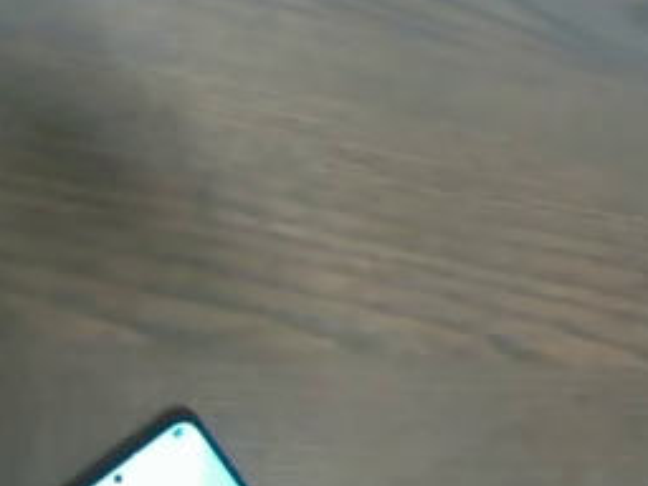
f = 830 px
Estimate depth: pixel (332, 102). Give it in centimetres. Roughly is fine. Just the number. 43
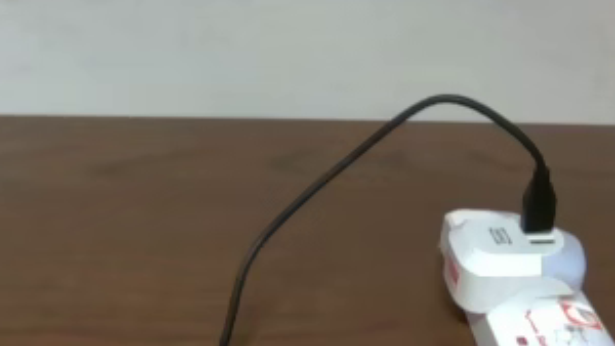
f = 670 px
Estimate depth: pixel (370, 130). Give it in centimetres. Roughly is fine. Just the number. 59
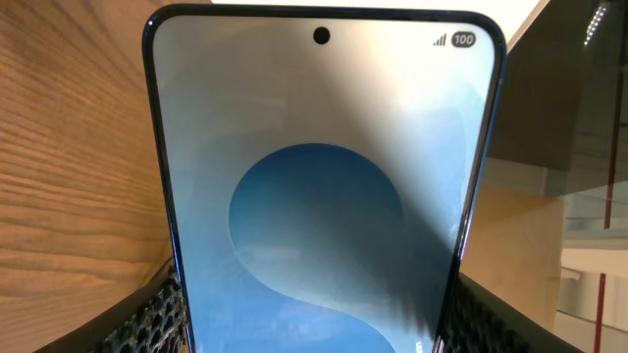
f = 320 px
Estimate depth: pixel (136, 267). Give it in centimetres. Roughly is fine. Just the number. 38
